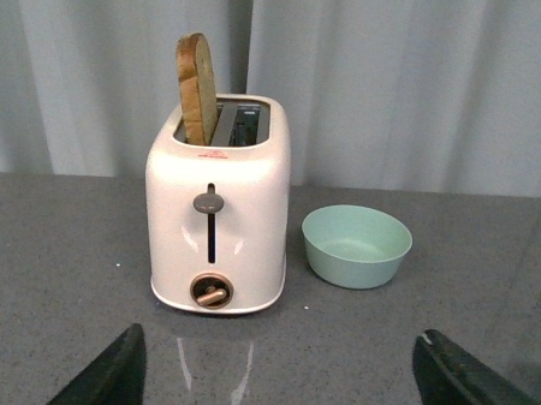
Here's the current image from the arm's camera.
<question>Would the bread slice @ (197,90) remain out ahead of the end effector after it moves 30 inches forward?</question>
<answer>no</answer>
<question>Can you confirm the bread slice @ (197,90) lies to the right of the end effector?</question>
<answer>no</answer>
